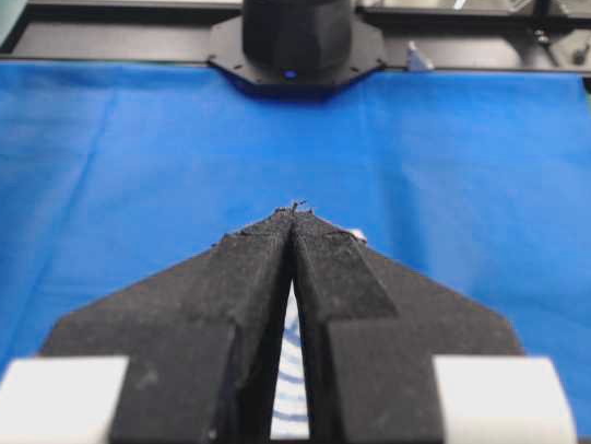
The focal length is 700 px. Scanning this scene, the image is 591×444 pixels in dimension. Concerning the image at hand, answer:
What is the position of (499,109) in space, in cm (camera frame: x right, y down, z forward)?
(22.1, -12.1, 75.1)

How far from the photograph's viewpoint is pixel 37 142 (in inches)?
26.54

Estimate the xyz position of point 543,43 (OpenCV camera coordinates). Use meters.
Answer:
(0.330, -0.238, 0.921)

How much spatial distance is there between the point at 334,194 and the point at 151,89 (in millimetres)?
266

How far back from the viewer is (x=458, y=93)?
30.73 inches

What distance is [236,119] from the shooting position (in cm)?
71.9

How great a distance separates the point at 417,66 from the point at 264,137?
240 mm

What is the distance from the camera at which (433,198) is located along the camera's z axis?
0.62m

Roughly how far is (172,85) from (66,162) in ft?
0.56

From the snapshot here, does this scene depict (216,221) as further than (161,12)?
No

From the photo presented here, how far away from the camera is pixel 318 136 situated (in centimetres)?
69.8

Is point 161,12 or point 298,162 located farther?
point 161,12

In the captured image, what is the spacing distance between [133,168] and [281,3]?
0.791 ft

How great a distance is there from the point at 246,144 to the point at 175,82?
14.7 cm

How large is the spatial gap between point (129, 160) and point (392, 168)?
0.25m

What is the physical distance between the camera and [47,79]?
2.522 ft

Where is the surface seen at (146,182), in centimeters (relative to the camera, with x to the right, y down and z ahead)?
(-13.4, -3.6, 62.5)

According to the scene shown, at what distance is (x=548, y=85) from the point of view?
0.80m

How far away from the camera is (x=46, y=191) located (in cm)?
61.0

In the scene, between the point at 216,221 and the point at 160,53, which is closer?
the point at 216,221

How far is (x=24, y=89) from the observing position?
75.6 cm
